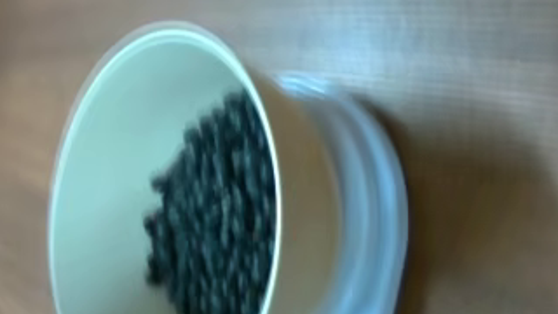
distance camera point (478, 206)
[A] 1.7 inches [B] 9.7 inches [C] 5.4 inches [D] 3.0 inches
B
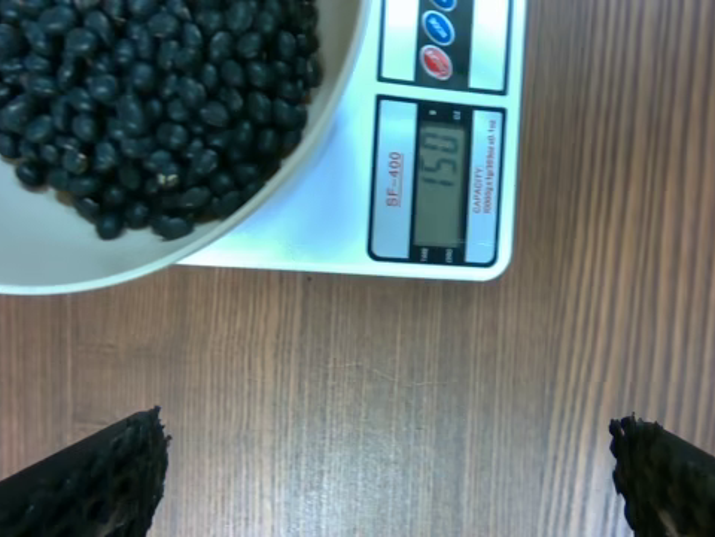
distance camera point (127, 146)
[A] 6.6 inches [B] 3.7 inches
A
